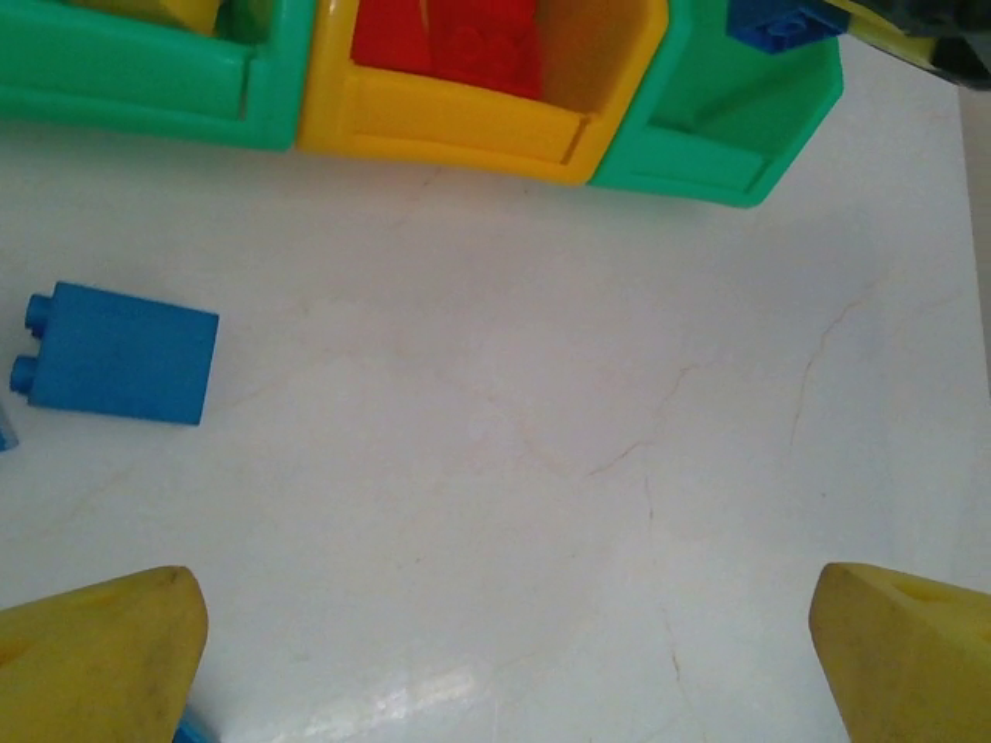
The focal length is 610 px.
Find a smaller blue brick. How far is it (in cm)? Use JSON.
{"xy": [118, 355], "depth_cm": 15.6}
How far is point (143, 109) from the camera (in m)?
0.162
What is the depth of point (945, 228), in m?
0.523
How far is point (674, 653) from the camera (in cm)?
29.9
